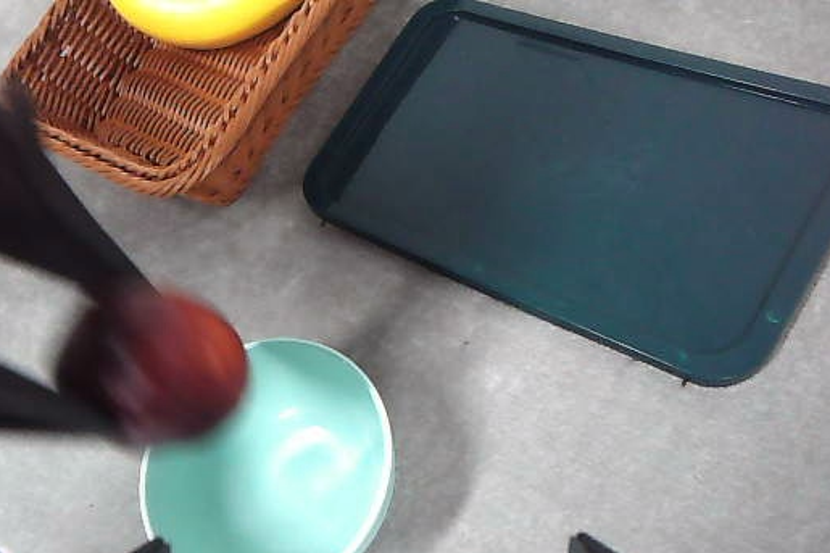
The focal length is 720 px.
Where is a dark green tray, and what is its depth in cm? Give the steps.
Location: (598, 176)
Endpoints: (378, 67), (828, 261)
Apparent size = √((828 − 378)² + (261 − 67)²) = 490 px
True size ≈ 27.0 cm
Distance from the camera = focal length × true size ÷ apparent size = 720 × 27.0 ÷ 490 = 39.7 cm
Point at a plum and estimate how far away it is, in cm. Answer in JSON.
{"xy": [171, 368], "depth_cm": 21.0}
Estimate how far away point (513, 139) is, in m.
0.403
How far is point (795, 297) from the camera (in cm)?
32.4
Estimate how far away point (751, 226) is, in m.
0.344
